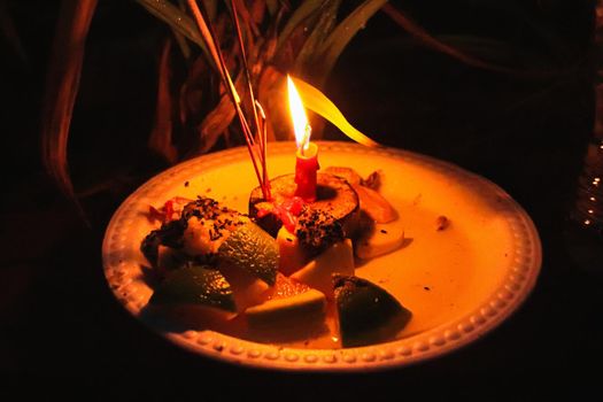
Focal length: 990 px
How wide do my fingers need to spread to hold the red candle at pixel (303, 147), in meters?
0.011

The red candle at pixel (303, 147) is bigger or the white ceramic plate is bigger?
white ceramic plate

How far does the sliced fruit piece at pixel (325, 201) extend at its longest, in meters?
0.064

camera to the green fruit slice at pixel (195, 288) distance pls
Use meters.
0.485

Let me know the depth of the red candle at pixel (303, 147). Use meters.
0.561

